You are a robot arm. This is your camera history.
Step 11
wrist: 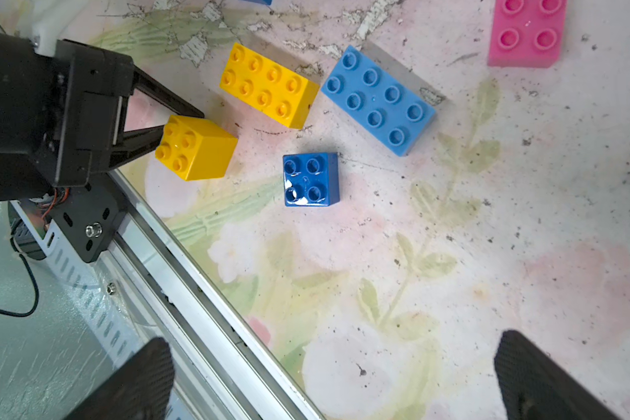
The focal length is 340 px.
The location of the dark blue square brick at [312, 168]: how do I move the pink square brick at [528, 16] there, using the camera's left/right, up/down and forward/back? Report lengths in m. left by 0.110, down by 0.071, forward by 0.044
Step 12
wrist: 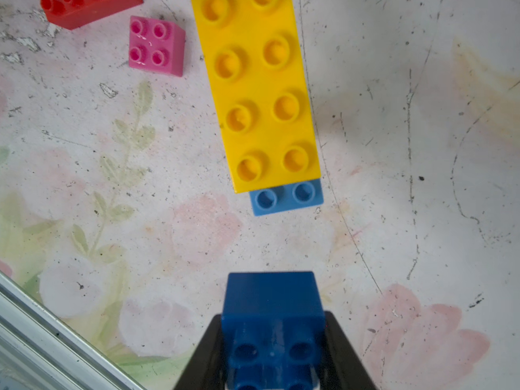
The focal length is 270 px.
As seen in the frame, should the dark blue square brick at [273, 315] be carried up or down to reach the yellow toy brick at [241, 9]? up
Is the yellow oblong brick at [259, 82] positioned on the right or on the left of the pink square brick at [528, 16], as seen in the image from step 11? left
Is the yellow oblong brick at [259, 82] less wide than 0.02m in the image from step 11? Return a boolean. false
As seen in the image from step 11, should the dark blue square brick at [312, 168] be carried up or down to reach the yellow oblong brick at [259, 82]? up
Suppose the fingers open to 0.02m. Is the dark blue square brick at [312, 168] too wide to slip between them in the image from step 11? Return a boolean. true
